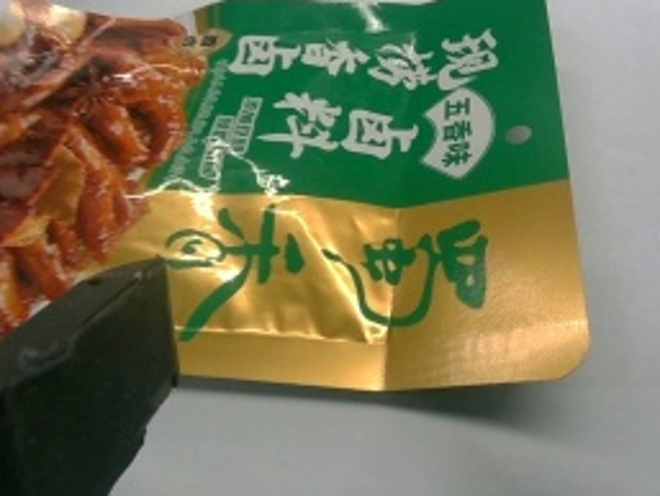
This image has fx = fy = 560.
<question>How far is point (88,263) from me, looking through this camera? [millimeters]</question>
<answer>182 mm</answer>
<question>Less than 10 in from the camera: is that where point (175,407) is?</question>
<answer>Yes</answer>
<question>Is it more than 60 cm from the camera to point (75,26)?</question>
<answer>No</answer>
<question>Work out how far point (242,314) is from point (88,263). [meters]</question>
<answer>0.054 m</answer>
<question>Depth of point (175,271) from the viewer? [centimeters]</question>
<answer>17.6 cm</answer>
